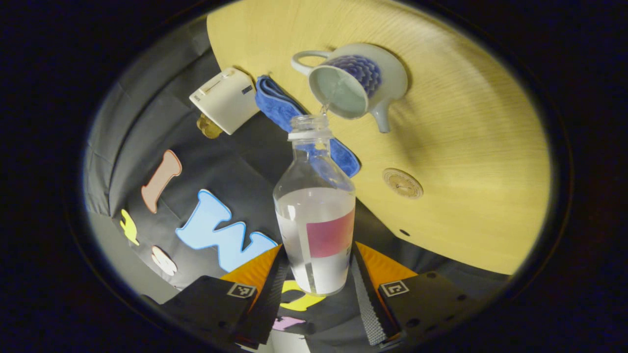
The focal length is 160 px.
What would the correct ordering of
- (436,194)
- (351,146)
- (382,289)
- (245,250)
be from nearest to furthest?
(382,289), (436,194), (351,146), (245,250)

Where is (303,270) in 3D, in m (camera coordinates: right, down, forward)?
(-0.009, 0.084, 0.110)

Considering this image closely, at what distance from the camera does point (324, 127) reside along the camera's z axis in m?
0.10

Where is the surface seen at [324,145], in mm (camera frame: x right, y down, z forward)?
(7, -26, 101)

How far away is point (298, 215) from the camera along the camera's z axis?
3.69 inches

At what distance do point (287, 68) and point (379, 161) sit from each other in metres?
0.26

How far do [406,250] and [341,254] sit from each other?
3.139ft

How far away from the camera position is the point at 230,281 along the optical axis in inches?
2.83

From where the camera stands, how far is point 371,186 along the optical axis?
402 mm

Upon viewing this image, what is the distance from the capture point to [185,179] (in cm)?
41.6

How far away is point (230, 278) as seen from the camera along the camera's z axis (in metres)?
0.07

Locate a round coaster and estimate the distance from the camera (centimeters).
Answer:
(402, 183), 26.2 centimeters

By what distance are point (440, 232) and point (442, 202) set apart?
0.17 m

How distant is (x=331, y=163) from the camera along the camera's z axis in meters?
0.11

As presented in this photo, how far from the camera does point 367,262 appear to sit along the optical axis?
0.327 feet

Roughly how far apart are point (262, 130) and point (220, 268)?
72.4 centimetres

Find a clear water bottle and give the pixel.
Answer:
(314, 215)

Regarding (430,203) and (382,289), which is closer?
(382,289)
